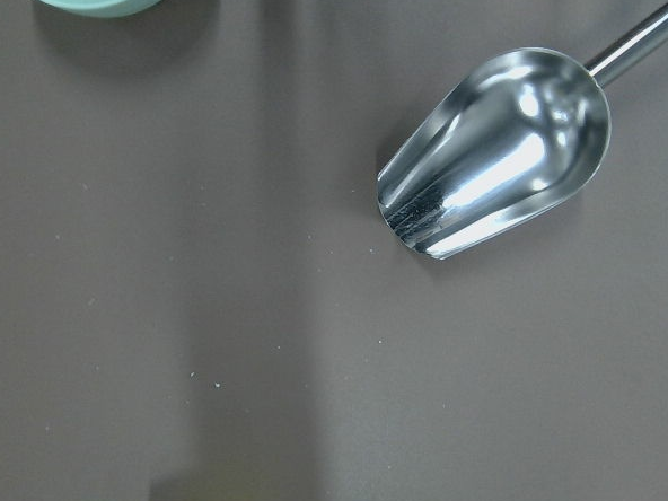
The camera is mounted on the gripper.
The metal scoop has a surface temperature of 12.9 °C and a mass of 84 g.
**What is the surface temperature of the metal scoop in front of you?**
12.9 °C

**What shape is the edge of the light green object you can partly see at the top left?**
curved, like part of a circle

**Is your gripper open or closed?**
I can't tell, because no gripper fingers are clearly visible in this view.

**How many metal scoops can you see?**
one

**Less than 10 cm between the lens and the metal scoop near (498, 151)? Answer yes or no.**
no

